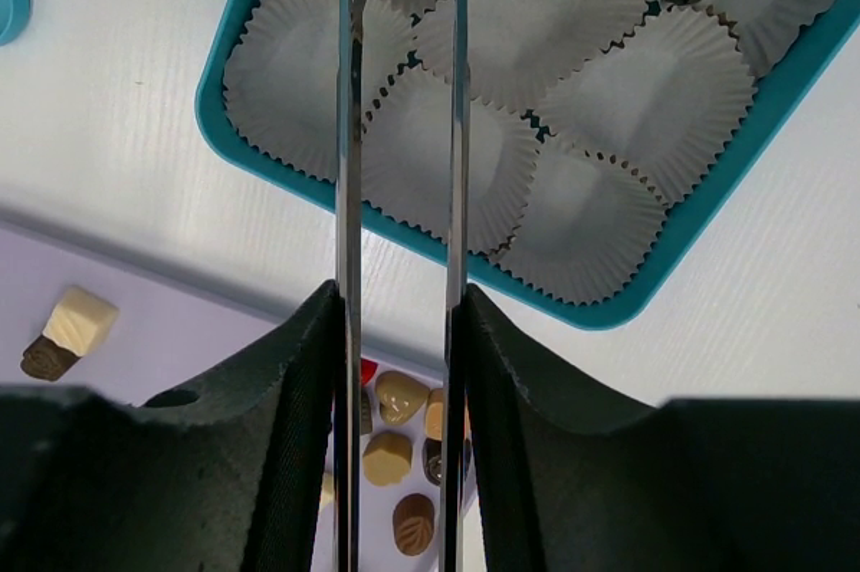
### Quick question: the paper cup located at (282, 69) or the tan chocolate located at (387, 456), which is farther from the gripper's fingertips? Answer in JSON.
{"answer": "tan chocolate"}

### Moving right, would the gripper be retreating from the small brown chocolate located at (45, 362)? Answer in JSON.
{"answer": true}

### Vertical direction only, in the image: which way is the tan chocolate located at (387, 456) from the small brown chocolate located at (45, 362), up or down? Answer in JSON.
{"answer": "down"}

